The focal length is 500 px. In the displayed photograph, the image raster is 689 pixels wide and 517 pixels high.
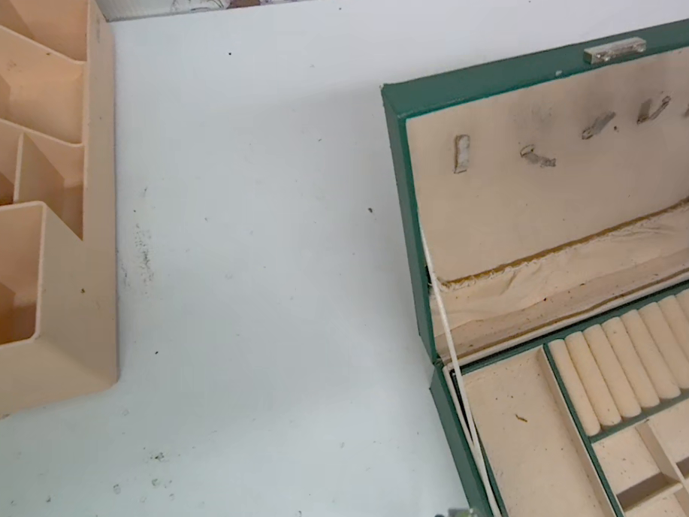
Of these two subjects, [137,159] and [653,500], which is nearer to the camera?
[653,500]

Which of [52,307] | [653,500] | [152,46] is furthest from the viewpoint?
[152,46]

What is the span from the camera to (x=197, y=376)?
15.63 inches

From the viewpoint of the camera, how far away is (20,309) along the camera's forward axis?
41.9cm

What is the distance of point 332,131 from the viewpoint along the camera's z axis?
1.591 ft

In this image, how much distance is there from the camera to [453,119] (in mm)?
235

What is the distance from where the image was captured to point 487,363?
0.318 m

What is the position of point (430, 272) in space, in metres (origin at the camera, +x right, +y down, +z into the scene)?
(0.049, 0.007, 0.279)

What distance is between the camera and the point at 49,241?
346 millimetres

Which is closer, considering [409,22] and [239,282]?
[239,282]

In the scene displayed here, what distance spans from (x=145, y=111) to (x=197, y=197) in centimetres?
9.9

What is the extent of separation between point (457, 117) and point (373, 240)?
0.205m

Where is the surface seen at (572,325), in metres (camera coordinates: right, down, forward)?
(0.158, 0.044, 0.326)

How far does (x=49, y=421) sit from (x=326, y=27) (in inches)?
15.45

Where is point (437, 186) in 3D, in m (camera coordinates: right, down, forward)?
(0.049, -0.034, 0.256)

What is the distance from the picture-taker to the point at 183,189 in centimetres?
46.7

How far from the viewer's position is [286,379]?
0.389 metres

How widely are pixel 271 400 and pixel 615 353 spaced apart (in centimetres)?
24.4

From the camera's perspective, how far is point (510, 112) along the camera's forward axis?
0.241 metres

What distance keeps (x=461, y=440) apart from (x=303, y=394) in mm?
128

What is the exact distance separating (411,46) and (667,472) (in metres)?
0.437

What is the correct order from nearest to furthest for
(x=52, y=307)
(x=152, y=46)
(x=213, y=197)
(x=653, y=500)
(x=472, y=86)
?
(x=472, y=86), (x=653, y=500), (x=52, y=307), (x=213, y=197), (x=152, y=46)
